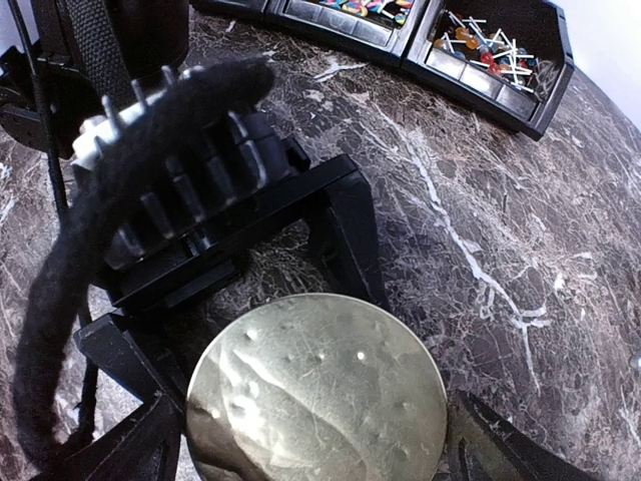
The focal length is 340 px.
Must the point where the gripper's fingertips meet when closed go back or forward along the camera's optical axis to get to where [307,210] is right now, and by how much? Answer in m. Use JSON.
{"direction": "forward", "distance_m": 0.049}

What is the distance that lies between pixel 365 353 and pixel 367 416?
0.064 feet

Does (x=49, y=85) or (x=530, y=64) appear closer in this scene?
(x=49, y=85)

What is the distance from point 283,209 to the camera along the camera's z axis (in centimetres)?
12.7

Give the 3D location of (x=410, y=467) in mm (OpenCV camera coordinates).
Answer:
(29, 67, 84)

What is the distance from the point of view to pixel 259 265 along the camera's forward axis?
0.613 ft

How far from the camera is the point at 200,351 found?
16.5cm

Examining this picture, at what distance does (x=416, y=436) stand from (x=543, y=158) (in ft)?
0.85

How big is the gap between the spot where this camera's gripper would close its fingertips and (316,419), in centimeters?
0.3

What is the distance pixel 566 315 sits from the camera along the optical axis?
7.28 inches

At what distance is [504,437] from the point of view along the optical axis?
0.208 ft

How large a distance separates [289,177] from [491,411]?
0.10m

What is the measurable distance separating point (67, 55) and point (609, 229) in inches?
15.23

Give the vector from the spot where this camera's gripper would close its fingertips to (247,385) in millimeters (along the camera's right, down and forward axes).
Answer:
(-19, -9, 2)

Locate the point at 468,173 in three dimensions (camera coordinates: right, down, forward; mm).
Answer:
(112, -48, 224)

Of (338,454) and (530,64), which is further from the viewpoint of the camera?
(530,64)

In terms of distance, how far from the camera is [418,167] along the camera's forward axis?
222 mm

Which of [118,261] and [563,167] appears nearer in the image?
[118,261]

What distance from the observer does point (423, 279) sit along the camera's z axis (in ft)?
0.62

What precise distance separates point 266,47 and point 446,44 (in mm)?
161

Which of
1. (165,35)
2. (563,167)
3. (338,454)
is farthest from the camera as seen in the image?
(563,167)

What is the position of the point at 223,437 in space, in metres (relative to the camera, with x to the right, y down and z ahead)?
(-0.026, 0.059, 0.089)

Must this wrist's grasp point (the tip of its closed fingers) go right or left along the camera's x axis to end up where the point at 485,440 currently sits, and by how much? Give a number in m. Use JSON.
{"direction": "right", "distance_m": 0.044}

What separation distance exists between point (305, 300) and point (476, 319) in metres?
0.12

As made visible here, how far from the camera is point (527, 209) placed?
216 mm

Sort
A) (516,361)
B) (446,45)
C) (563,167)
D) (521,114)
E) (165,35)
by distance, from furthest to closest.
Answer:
1. (446,45)
2. (563,167)
3. (521,114)
4. (516,361)
5. (165,35)

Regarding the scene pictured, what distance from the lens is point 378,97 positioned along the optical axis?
0.25 m
